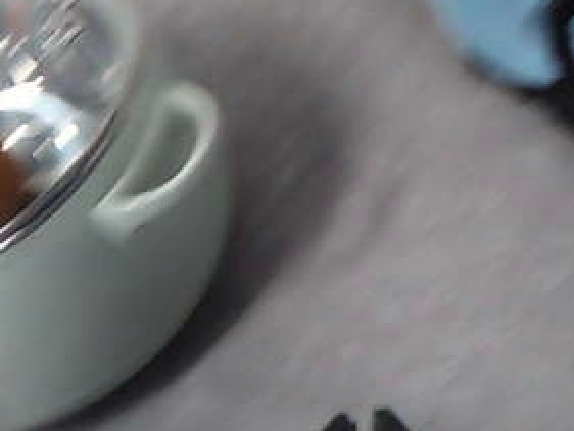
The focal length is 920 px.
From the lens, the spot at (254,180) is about 0.54 m away.
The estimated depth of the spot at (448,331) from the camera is 0.45 m.
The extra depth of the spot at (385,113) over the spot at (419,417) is 0.12 m.
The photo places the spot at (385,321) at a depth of 0.46 m.
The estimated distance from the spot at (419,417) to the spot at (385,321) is 0.06 m.
